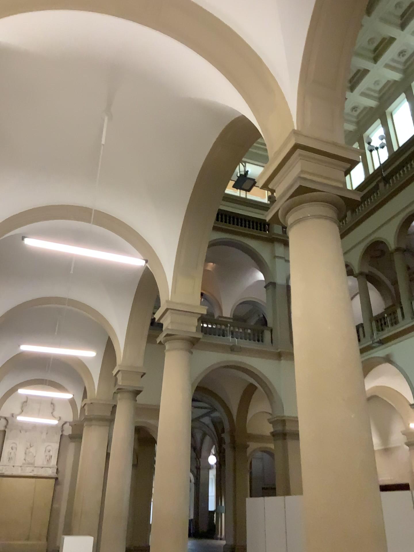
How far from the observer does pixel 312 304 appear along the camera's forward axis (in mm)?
3756

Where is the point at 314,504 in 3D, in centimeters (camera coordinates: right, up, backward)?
(72, -156, -312)

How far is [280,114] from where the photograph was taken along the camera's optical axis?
4594 millimetres

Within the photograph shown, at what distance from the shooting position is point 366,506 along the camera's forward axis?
3.04 metres

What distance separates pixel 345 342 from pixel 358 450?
80 cm

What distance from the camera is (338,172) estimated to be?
4.39m

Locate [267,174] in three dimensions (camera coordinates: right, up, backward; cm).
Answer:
(59, 99, -456)

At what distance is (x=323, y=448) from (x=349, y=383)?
0.52 metres

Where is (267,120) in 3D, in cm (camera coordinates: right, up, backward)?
(59, 153, -459)

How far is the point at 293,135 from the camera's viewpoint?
4.46 meters

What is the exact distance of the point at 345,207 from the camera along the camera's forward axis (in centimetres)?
439

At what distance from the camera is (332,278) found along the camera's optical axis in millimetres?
3869

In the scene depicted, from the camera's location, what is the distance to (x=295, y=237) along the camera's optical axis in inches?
165

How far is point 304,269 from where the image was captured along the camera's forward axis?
3959 mm
